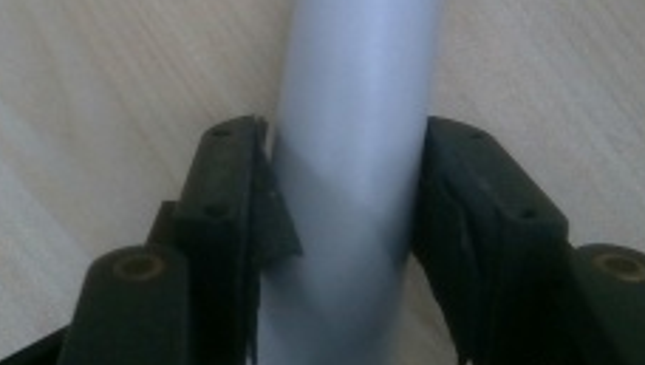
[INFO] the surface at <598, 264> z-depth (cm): 7.0
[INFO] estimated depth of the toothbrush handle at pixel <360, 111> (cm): 8.4
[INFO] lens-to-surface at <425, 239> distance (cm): 9.2
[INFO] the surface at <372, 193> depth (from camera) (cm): 8.6
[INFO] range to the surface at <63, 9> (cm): 11.5
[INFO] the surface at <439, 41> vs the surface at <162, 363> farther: surface at <439, 41>
